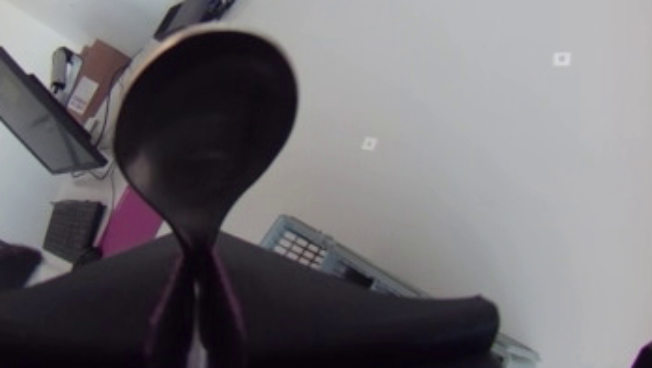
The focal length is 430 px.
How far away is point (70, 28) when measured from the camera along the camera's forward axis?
79.25 inches

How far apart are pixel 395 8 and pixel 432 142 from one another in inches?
8.96

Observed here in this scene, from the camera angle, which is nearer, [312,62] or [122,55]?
[312,62]

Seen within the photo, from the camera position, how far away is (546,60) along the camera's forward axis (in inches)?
14.26

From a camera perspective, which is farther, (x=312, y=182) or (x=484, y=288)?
(x=312, y=182)

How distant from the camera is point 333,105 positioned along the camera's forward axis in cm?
55.0

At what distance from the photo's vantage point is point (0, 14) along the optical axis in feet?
6.290

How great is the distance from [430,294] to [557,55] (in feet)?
0.810

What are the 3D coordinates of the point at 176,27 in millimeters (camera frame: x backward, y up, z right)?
(-1017, 416, -385)

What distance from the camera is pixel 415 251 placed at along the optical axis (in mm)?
386

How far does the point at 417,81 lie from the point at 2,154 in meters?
2.693

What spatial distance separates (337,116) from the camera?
21.16 inches

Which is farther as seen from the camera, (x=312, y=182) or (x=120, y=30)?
(x=120, y=30)

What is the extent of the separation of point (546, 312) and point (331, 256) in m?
0.176

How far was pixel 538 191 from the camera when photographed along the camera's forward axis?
32.8cm

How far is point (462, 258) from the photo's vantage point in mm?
352

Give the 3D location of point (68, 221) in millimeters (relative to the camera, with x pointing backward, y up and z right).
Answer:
(-1033, -125, -709)
